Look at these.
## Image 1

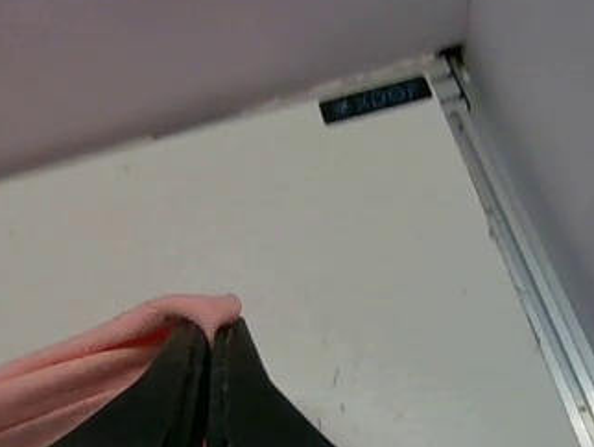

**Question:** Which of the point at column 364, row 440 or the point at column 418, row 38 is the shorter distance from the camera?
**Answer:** point at column 364, row 440

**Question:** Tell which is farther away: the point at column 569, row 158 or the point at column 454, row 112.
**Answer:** point at column 454, row 112

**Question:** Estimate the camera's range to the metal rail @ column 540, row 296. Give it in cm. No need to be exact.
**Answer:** 63

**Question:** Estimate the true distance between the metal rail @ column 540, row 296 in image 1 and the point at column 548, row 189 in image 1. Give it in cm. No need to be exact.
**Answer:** 9

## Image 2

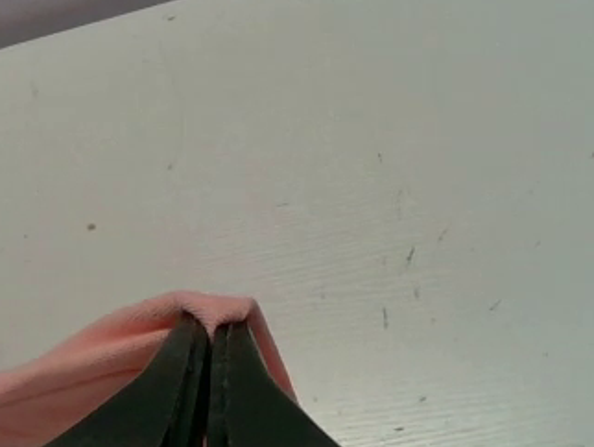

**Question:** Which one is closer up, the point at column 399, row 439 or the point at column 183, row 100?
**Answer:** point at column 399, row 439

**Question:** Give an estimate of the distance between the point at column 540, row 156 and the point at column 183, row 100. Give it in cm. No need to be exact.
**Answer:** 27

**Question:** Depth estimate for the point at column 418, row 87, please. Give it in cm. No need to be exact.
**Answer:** 53

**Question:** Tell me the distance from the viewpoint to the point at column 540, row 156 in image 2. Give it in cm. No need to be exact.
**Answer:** 48

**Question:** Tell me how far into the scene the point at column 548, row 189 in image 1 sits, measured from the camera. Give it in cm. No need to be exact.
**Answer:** 65

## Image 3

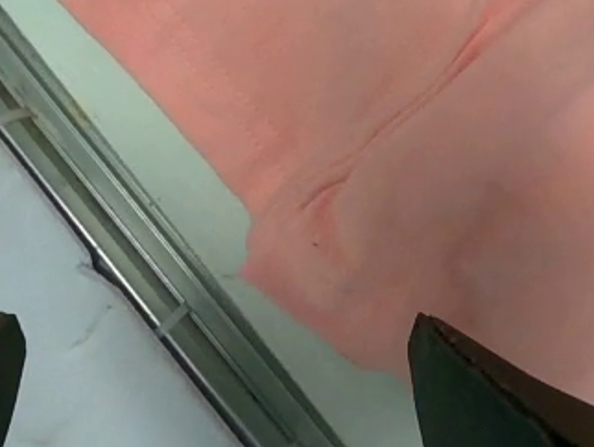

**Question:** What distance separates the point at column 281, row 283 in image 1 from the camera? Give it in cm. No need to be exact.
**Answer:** 65

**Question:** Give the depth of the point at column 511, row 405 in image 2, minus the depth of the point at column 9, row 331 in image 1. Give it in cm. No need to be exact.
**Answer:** -26

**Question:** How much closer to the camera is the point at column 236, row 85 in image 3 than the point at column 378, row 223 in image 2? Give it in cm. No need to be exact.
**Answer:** 26

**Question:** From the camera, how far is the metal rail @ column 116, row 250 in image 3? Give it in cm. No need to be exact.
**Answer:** 25

